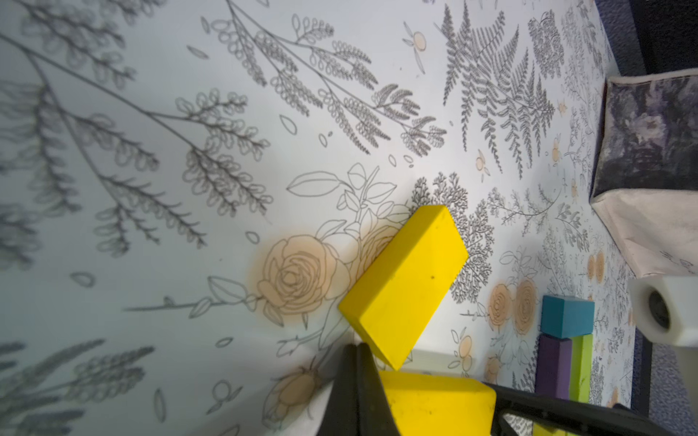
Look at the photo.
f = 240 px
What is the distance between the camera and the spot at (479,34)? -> ~14.7 cm.
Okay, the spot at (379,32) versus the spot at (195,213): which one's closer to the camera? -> The spot at (195,213).
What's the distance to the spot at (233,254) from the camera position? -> ~7.4 cm.
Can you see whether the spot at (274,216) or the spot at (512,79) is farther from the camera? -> The spot at (512,79).
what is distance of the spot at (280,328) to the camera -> ~8.2 cm.
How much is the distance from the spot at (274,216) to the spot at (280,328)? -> ~3.5 cm.
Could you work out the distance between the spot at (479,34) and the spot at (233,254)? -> ~17.6 cm.
